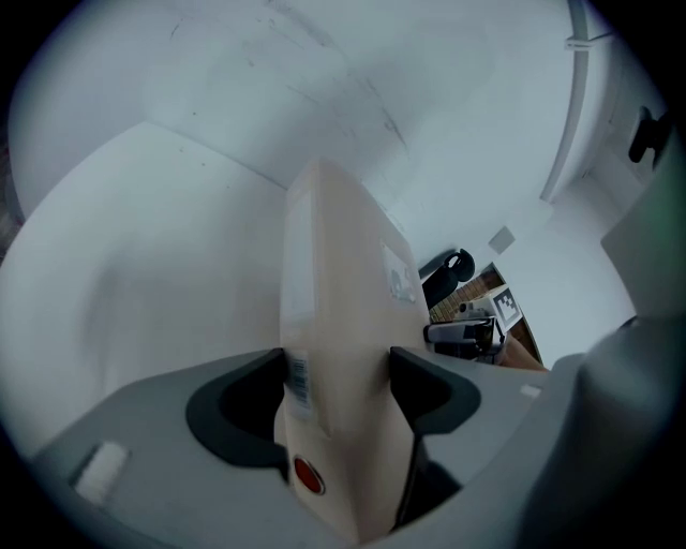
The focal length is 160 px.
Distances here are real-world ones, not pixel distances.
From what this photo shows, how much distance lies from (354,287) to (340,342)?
0.033 m

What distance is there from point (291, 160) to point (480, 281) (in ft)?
5.896

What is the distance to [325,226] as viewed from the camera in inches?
3.57

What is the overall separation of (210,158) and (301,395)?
1.266ft

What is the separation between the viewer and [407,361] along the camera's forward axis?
0.226ft

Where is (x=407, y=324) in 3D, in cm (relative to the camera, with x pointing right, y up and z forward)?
(5.6, -4.4, 12.7)

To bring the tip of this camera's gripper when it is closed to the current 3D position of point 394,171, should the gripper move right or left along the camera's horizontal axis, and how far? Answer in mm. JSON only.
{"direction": "right", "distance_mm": 144}

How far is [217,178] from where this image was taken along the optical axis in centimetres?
21.1

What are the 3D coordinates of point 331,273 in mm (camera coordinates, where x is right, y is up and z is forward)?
(-5, -1, 82)

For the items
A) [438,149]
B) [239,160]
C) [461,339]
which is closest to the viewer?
[461,339]

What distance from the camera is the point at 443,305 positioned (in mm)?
1477

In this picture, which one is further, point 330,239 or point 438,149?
point 438,149

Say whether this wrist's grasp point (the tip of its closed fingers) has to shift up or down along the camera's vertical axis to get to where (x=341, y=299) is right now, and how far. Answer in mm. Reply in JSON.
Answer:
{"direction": "up", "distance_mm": 39}

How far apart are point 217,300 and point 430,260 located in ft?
3.790

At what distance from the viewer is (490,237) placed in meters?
1.075

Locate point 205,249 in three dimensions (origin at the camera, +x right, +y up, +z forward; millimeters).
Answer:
(-159, 27, 155)

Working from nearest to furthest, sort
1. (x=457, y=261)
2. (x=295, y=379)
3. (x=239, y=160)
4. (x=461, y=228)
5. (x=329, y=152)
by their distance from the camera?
(x=295, y=379), (x=239, y=160), (x=329, y=152), (x=461, y=228), (x=457, y=261)

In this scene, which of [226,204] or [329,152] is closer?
[226,204]

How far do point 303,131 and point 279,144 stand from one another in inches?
2.26

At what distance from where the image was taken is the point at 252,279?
0.193 m

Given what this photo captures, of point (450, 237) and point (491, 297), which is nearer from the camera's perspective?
point (491, 297)

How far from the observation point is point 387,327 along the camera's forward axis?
0.104 meters

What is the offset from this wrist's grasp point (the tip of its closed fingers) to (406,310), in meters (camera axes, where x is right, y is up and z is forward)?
(0.048, 0.020, 0.023)

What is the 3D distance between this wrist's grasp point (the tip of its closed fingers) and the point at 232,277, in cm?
15.7

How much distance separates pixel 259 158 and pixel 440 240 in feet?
3.054

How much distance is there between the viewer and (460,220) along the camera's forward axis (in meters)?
0.719

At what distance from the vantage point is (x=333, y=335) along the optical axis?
7.0cm
